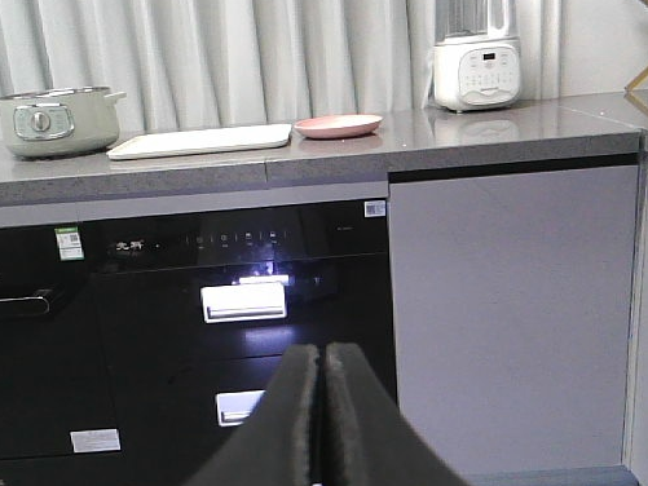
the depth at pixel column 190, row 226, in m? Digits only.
1.24

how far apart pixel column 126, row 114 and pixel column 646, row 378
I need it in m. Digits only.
1.45

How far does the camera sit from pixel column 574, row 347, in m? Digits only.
1.32

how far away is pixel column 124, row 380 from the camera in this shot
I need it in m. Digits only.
1.35

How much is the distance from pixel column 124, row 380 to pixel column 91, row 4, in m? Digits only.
1.02

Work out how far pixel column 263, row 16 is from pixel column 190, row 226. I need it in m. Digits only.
0.78

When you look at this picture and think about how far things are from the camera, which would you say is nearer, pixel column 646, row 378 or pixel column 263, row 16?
pixel column 646, row 378

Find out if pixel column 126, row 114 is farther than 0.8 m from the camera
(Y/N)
Y

